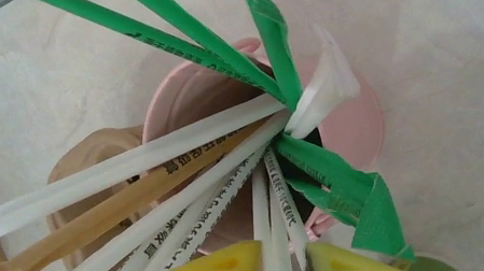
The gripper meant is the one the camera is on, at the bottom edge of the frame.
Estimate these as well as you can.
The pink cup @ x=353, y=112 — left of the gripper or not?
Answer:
No
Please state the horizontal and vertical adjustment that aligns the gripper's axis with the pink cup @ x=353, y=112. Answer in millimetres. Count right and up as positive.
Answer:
46, -52
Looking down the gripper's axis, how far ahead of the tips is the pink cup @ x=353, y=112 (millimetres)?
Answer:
172
